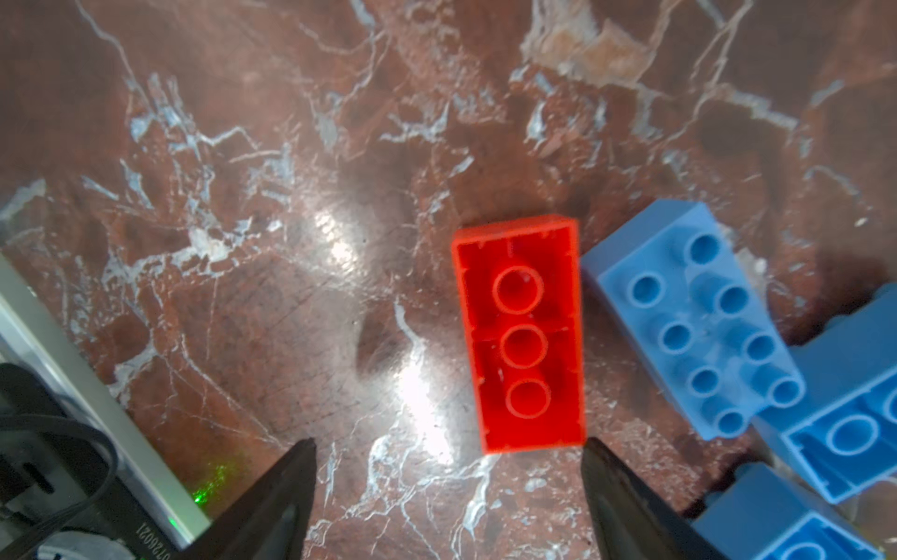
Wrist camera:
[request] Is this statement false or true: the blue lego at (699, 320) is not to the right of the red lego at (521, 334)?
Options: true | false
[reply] false
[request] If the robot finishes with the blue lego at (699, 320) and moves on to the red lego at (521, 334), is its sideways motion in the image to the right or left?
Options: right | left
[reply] left
